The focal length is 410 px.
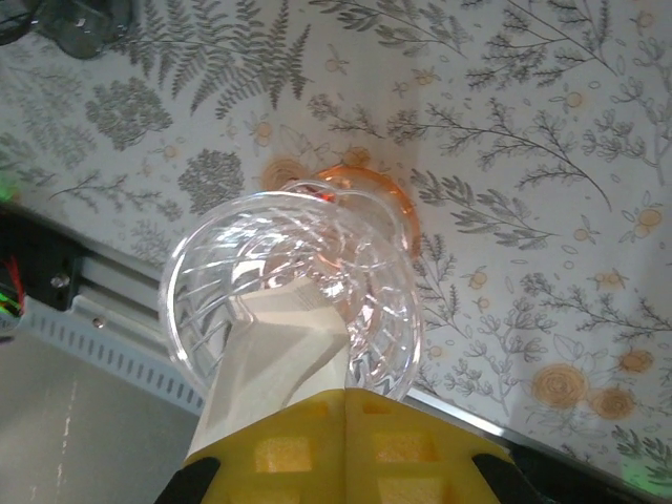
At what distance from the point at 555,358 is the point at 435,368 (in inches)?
3.57

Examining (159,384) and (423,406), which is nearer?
(423,406)

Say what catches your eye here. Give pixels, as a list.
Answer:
- dripper (375, 305)
- filter (275, 362)

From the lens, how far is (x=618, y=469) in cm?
32.4

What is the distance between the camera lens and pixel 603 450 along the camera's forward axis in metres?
0.32

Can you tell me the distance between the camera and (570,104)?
0.856ft

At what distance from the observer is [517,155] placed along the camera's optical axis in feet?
0.91

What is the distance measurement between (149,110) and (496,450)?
33.8cm

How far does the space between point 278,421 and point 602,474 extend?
1.214 ft

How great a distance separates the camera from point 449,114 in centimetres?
27.7

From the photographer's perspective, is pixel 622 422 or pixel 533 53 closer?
pixel 533 53

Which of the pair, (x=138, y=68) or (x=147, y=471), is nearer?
(x=138, y=68)

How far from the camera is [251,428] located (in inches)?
2.84

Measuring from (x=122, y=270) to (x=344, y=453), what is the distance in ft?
1.18

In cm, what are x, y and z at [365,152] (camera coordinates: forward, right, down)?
(29.5, 1.9, -7.1)

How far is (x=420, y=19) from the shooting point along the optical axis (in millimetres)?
264

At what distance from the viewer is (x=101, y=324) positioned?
0.38m

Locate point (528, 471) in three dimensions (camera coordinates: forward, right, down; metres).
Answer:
(0.331, 0.155, 0.180)
